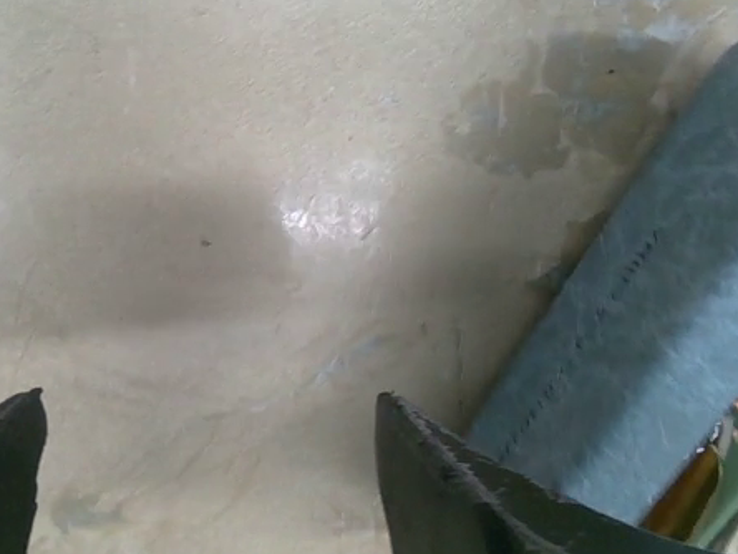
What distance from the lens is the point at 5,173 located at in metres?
0.161

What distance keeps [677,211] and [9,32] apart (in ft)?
0.506

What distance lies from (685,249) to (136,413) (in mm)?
142

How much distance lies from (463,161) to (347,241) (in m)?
0.037

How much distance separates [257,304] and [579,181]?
96 millimetres

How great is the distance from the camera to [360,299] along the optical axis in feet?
0.668

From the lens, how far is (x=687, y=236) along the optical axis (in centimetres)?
16.1

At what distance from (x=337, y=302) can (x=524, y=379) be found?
54 mm

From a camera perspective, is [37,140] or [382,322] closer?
[37,140]

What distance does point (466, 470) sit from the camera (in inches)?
4.12

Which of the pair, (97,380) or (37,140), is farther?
(97,380)

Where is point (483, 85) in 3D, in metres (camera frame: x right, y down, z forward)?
(0.028, -0.049, 0.192)

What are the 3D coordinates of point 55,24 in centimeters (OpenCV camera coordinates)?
(-7.1, -5.8, 15.4)

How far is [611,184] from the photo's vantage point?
0.215m

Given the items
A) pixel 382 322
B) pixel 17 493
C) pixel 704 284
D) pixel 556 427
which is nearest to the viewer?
pixel 17 493

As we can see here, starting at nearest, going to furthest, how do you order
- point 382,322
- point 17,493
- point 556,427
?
point 17,493, point 556,427, point 382,322

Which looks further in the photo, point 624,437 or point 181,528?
point 181,528

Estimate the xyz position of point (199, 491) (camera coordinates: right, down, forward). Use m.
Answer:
(-0.052, 0.066, 0.211)

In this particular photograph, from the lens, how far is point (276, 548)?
22.8cm

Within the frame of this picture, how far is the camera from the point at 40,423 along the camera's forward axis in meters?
0.132

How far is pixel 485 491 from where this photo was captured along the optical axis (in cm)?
9.6

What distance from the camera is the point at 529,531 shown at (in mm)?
83

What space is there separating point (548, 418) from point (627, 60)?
9.7cm
